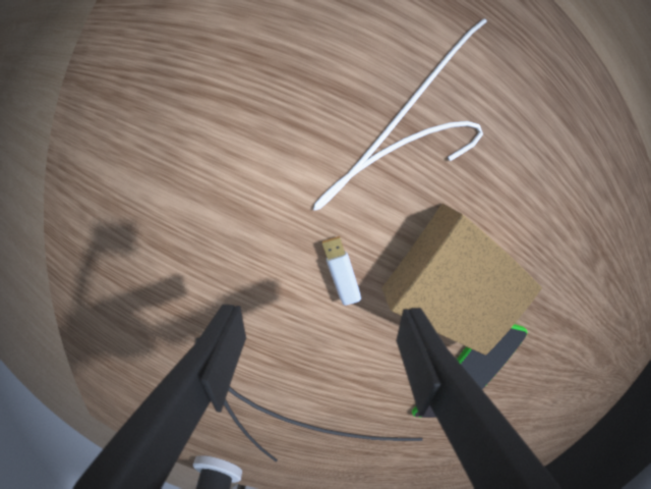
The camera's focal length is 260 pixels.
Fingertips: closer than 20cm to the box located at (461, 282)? Yep.
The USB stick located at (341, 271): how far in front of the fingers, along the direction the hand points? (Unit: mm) 69mm.
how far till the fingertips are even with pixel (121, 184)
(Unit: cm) 7.9cm.
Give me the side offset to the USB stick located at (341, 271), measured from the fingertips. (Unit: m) Right by 0.012m.
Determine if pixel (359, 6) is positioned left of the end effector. Nope.
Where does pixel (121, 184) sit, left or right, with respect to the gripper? Left.
